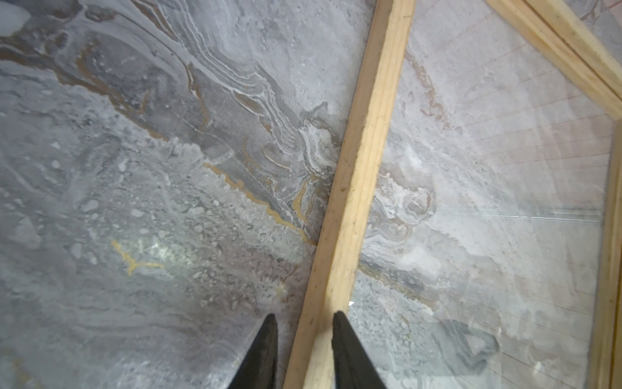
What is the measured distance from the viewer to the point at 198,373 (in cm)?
9.9

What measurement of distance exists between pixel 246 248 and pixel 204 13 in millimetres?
107

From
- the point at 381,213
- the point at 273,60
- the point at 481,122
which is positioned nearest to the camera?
the point at 273,60

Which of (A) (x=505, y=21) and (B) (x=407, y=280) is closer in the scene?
(B) (x=407, y=280)

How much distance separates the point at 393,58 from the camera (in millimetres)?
121

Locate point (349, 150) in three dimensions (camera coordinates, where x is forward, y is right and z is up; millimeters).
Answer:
(115, 24, 24)

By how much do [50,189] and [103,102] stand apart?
3.7cm

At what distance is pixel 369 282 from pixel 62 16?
182mm

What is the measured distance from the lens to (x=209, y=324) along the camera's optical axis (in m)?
0.101

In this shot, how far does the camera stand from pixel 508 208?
17.7cm

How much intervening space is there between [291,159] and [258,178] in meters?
0.020

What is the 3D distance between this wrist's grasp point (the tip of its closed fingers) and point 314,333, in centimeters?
1.1

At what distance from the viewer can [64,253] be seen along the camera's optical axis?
85 millimetres

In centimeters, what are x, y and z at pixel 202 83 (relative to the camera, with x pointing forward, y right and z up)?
(10.2, -4.8, 5.1)

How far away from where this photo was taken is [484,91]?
6.67 inches

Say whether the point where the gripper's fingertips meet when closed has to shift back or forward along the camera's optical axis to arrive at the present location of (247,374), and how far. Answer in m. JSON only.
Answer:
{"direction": "back", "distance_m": 0.030}

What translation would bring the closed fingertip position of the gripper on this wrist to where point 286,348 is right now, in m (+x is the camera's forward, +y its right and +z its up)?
(0.019, -0.008, -0.021)

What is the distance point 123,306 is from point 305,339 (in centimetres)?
8.0

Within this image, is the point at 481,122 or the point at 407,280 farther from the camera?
the point at 481,122

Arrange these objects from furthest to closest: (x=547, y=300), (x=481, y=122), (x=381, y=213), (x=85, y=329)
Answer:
1. (x=547, y=300)
2. (x=481, y=122)
3. (x=381, y=213)
4. (x=85, y=329)

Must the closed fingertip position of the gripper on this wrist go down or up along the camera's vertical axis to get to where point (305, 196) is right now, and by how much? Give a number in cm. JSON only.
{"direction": "up", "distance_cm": 5.3}

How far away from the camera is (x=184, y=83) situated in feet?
0.328

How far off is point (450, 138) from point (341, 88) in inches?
3.54

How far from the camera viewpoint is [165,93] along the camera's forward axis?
0.319ft

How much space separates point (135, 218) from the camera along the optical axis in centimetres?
9.3

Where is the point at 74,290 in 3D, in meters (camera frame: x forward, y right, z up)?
(0.085, -0.090, -0.033)

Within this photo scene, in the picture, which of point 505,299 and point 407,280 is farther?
point 505,299
